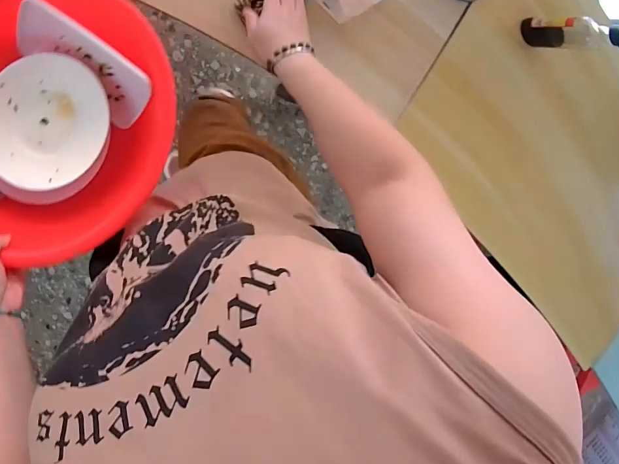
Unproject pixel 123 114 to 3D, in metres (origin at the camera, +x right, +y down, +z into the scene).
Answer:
(-0.240, -0.163, 0.481)

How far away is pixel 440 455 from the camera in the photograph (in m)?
0.15

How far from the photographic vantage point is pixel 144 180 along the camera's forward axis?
1.379 feet

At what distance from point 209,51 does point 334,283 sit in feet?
3.78

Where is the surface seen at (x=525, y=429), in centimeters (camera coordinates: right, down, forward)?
(10.4, 8.2, 14.7)

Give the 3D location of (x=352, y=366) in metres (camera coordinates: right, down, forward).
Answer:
(0.023, 0.064, 0.187)

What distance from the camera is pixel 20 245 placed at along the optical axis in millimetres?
379

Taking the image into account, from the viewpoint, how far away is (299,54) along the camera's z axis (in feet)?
1.46

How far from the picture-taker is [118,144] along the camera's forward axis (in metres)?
0.49

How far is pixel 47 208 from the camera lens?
0.44 metres

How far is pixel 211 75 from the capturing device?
1191 mm

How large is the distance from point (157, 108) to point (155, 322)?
288 millimetres

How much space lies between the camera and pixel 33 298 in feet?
4.12

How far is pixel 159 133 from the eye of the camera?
0.42m

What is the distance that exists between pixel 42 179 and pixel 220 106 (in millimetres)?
402
